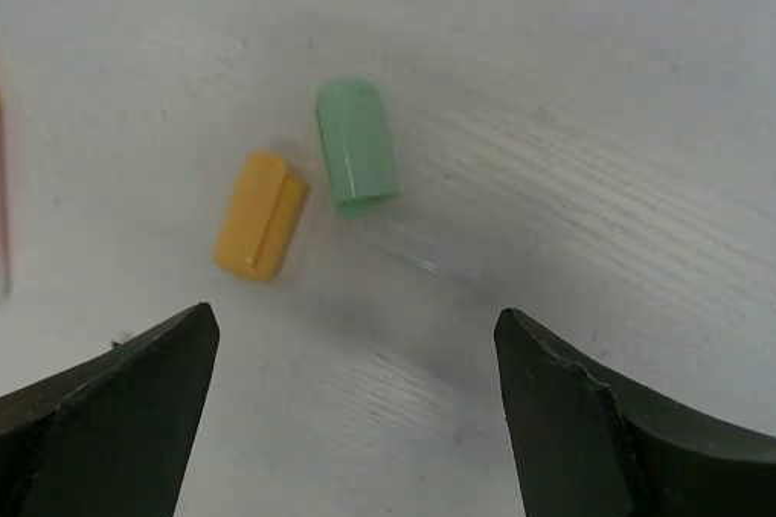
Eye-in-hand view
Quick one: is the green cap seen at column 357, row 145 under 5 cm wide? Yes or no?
Yes.
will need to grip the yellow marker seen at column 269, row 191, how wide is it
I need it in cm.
Approximately 2.3 cm.
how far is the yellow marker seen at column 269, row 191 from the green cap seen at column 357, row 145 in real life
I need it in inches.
Approximately 1.3 in.
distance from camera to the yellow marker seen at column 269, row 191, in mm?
Approximately 202 mm.
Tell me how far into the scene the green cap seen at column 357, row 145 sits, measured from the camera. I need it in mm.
Approximately 194 mm.
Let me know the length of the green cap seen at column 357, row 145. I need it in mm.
Approximately 44 mm.
